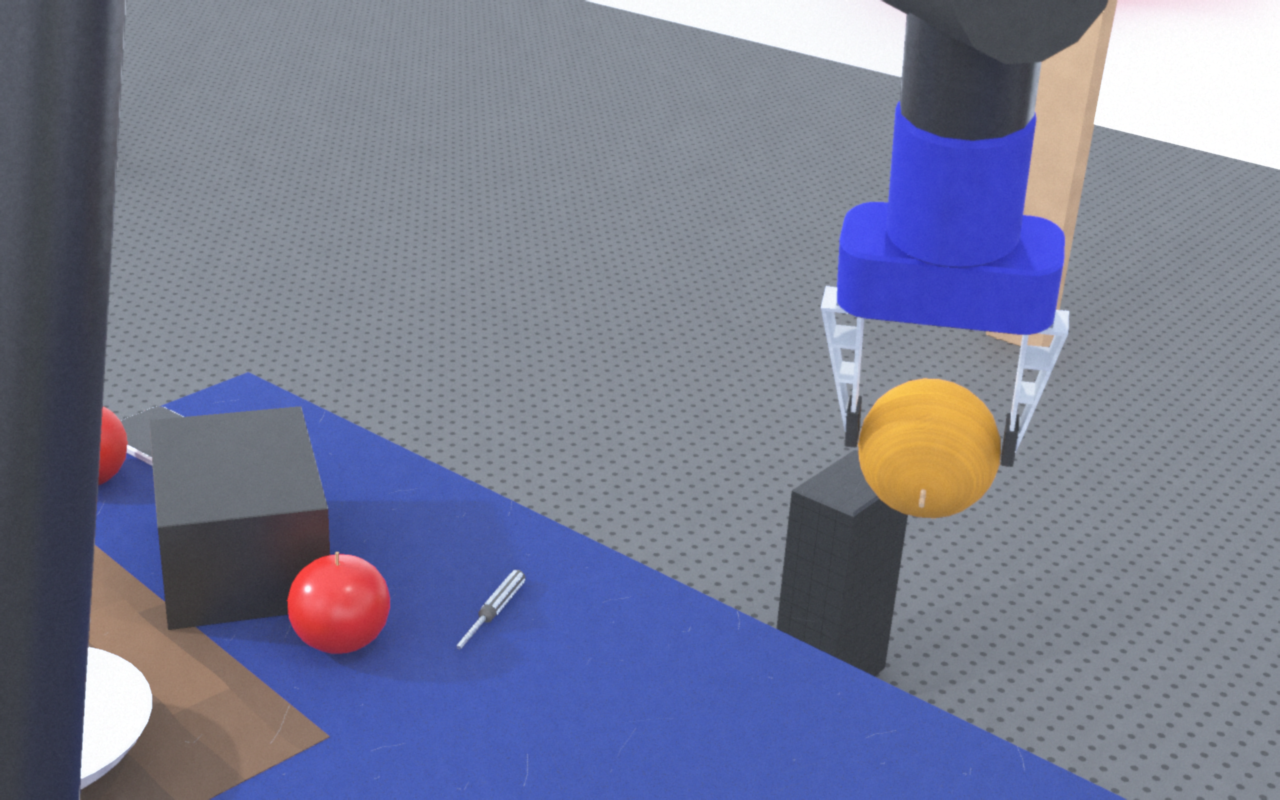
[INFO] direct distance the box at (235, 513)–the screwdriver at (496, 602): 207mm
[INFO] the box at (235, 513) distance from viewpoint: 1154mm
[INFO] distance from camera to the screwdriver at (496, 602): 1209mm
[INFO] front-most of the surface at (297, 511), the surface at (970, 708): The surface at (297, 511)
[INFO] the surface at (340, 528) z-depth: 1314mm
